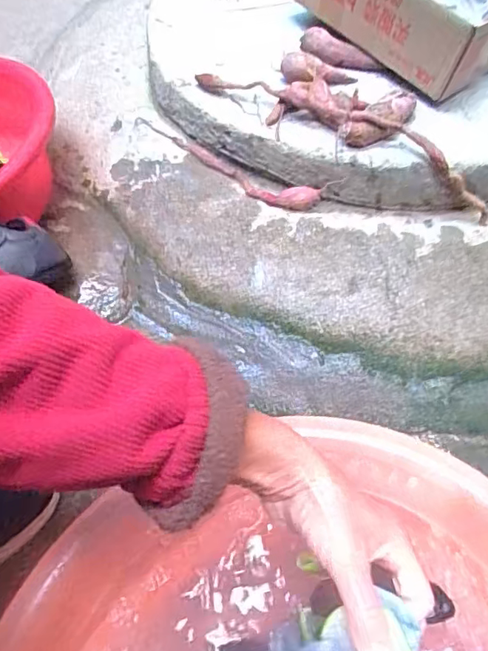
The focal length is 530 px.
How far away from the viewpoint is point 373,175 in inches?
23.48

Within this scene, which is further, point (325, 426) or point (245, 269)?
point (245, 269)

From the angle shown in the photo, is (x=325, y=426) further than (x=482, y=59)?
No

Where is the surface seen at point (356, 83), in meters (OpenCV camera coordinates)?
(0.143, -0.307, 0.645)

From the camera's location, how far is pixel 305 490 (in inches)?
13.32

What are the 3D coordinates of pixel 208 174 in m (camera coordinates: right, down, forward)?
(-0.046, -0.199, 0.684)

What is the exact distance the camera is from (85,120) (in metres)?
0.78

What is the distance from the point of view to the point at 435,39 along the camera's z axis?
565 millimetres

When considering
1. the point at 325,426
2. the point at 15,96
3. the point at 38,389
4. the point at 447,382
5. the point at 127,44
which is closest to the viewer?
the point at 38,389

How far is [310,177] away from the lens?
63.1cm

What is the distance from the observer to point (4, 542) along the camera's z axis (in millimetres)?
515

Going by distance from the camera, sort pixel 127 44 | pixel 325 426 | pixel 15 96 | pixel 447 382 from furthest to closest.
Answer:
pixel 127 44 → pixel 15 96 → pixel 447 382 → pixel 325 426

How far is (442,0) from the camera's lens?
0.55 meters

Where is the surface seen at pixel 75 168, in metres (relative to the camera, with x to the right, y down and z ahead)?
(-0.242, -0.228, 0.763)

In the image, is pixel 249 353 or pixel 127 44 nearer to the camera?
pixel 249 353

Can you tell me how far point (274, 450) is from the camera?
334mm

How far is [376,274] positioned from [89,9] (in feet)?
2.80

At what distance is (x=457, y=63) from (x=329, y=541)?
1.716ft

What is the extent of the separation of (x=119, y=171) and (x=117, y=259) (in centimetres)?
13.2

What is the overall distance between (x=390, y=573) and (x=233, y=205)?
1.471ft

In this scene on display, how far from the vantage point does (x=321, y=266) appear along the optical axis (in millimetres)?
620

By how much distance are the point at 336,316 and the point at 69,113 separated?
1.682ft

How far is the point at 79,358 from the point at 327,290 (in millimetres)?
384
